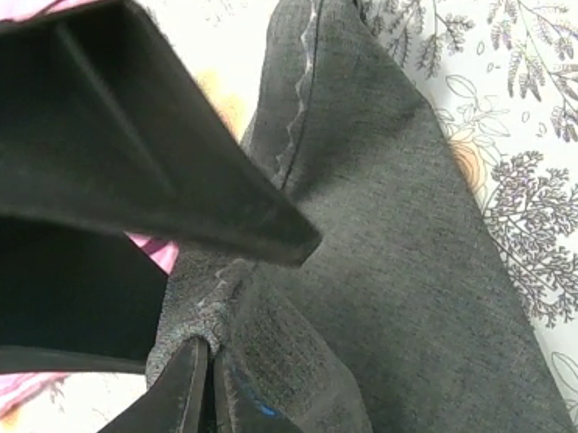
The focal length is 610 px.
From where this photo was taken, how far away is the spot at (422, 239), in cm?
31.4 cm.
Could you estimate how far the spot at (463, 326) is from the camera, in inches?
11.4 in.
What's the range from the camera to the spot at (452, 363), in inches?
11.3 in.
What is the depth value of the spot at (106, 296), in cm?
18.8 cm.
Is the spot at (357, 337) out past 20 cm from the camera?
Yep.
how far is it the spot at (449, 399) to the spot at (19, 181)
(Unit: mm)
226 mm.
